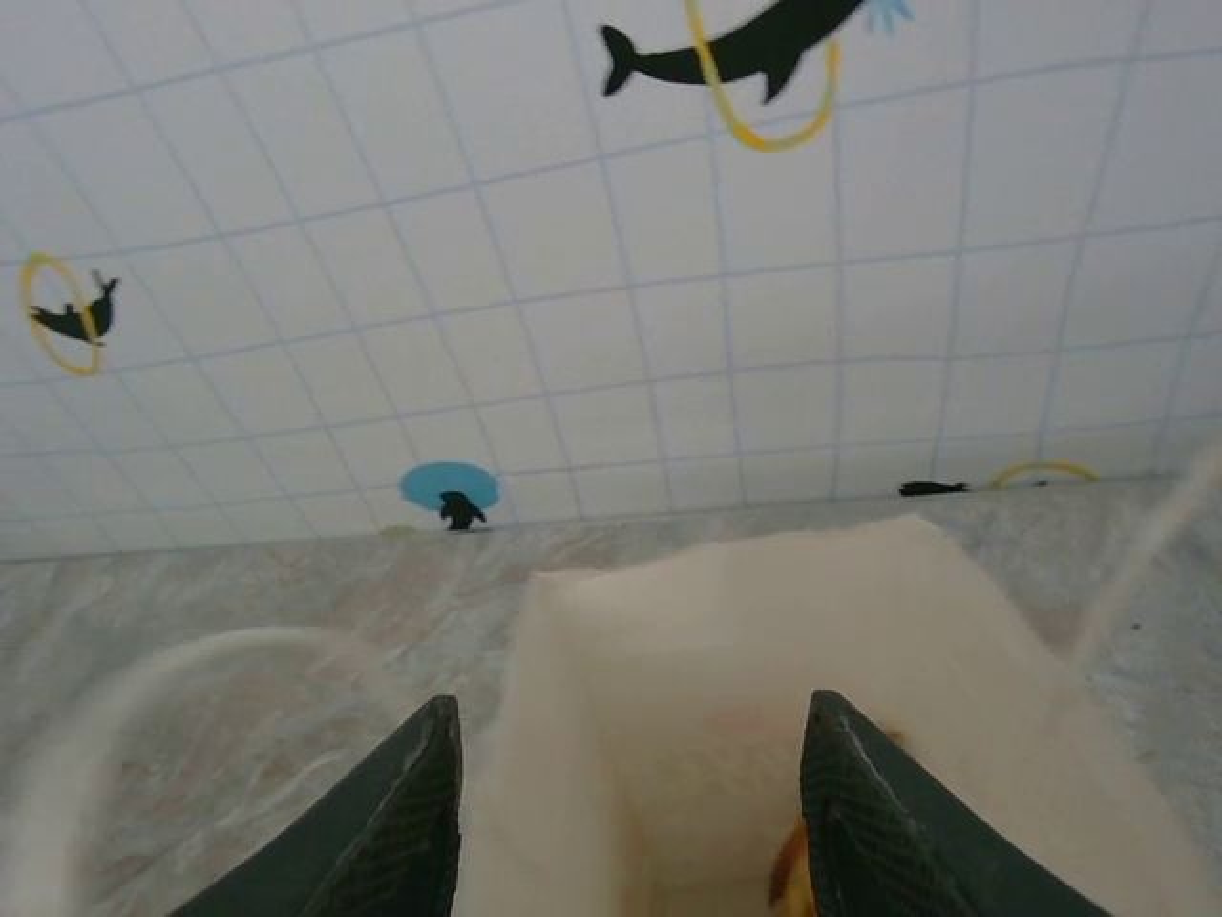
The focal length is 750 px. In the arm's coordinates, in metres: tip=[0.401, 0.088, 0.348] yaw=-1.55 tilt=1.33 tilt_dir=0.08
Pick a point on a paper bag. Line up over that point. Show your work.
Paper bag: pixel (634, 784)
Spot straight below the gripper: below the picture
Error right in the picture ~ -0.045 m
Error up in the picture ~ 0.099 m
Picture right, in the arm's axes = (cos(yaw), sin(yaw)) = (cos(-1.55), sin(-1.55)) = (0.021, -1.000)
Picture up, in the arm's axes = (-sin(yaw), cos(yaw)) = (1.000, 0.021)
Move = error right * picture right + error up * picture up = -0.045 * (0.021, -1.000) + 0.099 * (1.000, 0.021) = (0.098, 0.047) m
New position = tip + move = (0.401, 0.088) + (0.098, 0.047) = (0.499, 0.135) m
Length of the move = sqrt(0.098**2 + 0.047**2) = 0.109 m
Already lined up (within 0.02 m)? 0.109 >= 0.02, so no
